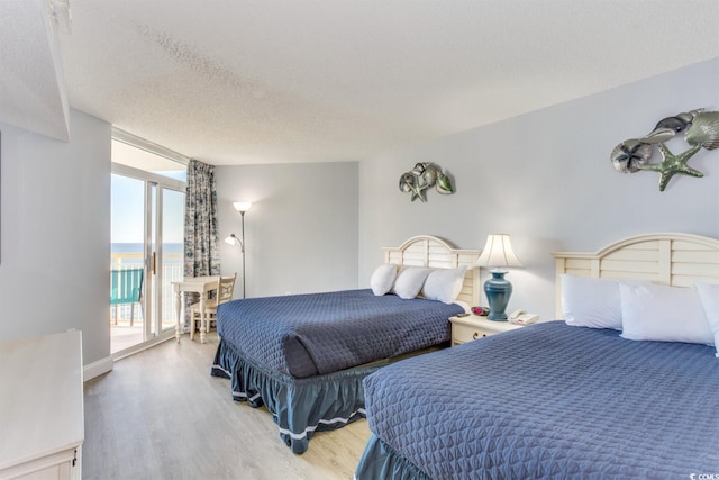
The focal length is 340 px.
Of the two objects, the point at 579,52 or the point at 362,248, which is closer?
the point at 579,52

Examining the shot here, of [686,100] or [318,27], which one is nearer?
[318,27]

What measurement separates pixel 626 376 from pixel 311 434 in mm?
1795

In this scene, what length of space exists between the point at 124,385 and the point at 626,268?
4.20m

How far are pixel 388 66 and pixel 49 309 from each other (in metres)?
3.28

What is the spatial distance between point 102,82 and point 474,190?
3.29 m

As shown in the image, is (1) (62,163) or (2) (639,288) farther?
(1) (62,163)

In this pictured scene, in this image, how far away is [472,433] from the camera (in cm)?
112

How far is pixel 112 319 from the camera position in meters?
4.55

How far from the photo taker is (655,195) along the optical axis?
2357 mm

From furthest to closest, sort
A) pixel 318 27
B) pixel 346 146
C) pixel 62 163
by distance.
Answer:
pixel 346 146, pixel 62 163, pixel 318 27

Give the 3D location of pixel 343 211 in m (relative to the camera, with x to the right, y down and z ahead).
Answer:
(-0.24, -0.41, 5.01)

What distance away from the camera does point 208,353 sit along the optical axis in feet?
12.9

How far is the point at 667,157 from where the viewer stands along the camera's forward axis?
89.7 inches

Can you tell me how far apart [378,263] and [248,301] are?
2005mm

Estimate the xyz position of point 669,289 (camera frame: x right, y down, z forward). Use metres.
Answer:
(1.85, 0.30, 2.04)

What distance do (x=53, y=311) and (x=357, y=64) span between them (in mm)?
3135

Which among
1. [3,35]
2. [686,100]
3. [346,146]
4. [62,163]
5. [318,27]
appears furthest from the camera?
[346,146]

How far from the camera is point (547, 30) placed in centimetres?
185

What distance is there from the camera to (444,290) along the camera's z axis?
3.26 m

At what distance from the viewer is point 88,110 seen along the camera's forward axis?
119 inches

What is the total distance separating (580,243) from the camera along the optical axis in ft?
8.95

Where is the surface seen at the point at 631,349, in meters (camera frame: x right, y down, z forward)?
(1.43, 0.57, 1.79)
